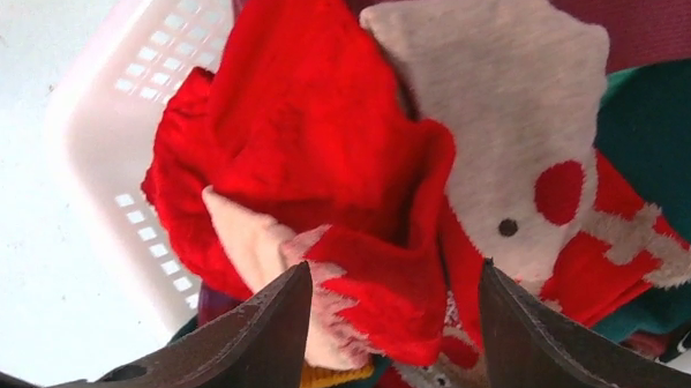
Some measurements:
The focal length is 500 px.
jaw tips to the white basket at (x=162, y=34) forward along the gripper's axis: 5.0 in
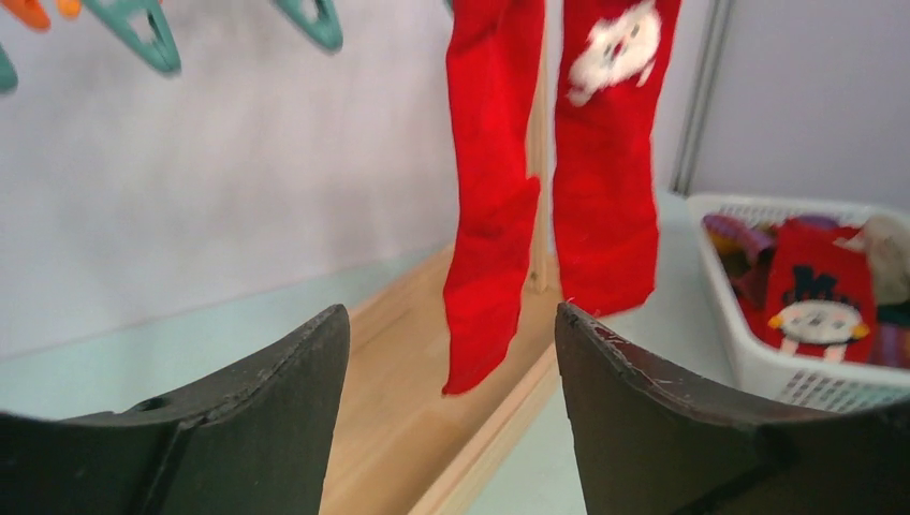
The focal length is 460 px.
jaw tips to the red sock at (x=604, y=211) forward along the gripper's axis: 5.5 in
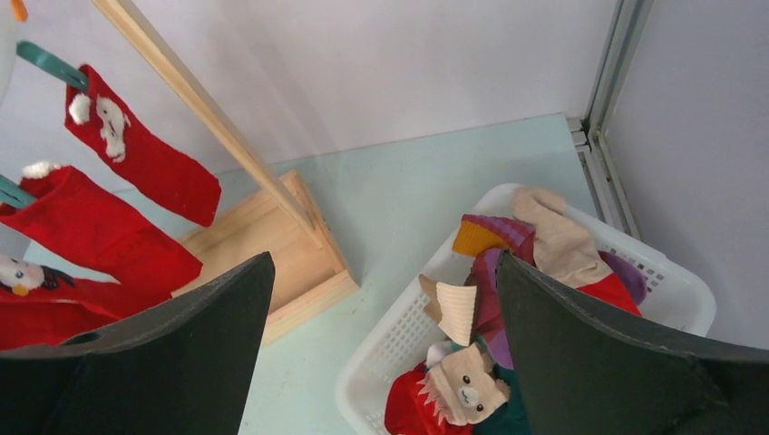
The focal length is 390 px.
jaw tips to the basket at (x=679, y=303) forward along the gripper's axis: 4.0 in
